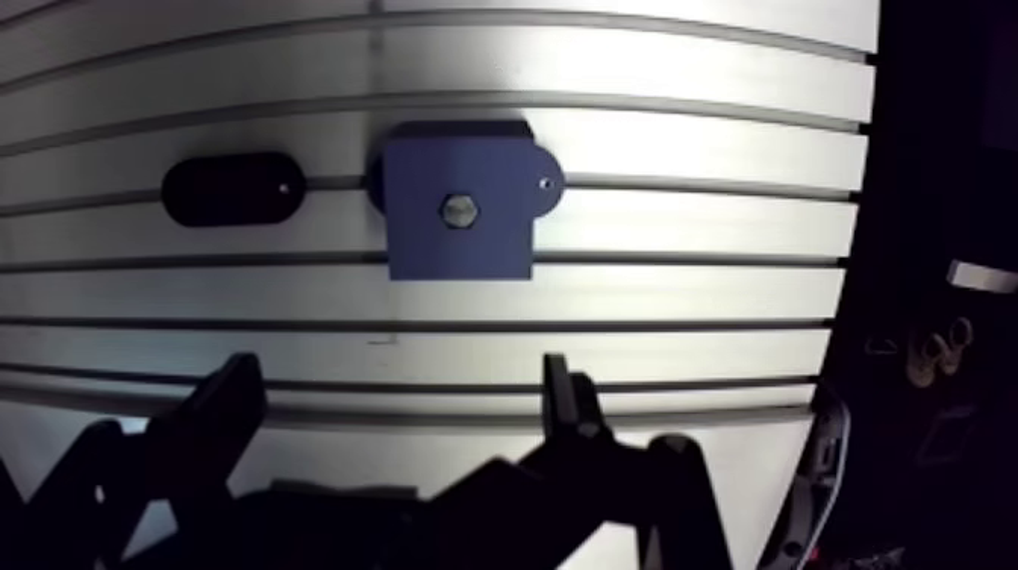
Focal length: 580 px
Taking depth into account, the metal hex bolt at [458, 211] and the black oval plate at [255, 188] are 6 inches apart.
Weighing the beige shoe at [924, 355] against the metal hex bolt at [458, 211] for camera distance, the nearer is the metal hex bolt.
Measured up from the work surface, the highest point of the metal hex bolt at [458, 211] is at 3 inches.
